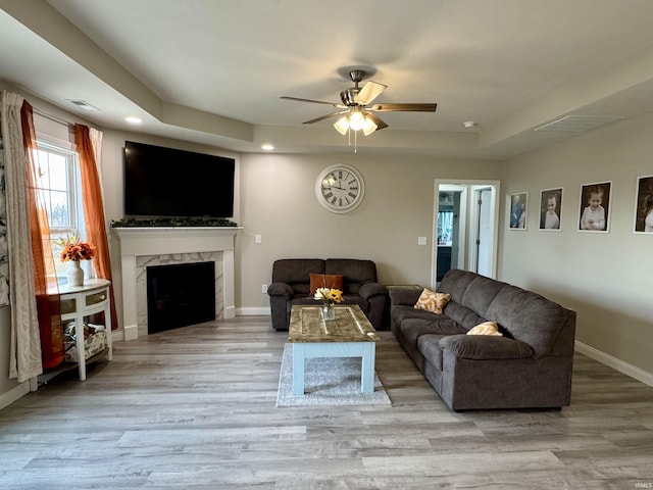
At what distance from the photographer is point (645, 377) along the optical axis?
3035 millimetres

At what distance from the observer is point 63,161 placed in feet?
11.0

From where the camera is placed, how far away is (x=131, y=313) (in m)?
4.05

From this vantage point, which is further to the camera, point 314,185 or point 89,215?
point 314,185

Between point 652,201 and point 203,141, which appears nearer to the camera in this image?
point 652,201

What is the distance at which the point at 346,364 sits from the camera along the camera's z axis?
10.8 ft

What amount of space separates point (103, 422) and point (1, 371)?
37.7 inches

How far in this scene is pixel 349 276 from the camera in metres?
4.87

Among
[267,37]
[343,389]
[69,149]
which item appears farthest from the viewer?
[69,149]

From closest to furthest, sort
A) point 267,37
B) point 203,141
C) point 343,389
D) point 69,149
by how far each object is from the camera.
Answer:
point 267,37, point 343,389, point 69,149, point 203,141

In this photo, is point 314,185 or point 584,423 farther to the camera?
point 314,185

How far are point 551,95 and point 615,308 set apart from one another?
2245mm

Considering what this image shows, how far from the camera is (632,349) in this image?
10.5 ft

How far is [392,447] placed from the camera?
2.12 m

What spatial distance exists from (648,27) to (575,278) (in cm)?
263

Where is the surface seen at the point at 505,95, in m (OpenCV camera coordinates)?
(1.80, -1.50, 3.30)

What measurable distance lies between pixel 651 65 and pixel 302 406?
139 inches

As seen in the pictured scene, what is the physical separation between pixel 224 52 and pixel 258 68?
326mm

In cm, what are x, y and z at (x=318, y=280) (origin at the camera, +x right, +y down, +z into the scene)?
(-11, 50, 465)

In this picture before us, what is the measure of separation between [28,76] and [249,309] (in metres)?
3.64

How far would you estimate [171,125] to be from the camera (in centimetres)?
370

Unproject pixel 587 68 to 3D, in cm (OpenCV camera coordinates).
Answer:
(211, -143, 266)

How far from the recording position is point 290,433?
7.38 ft
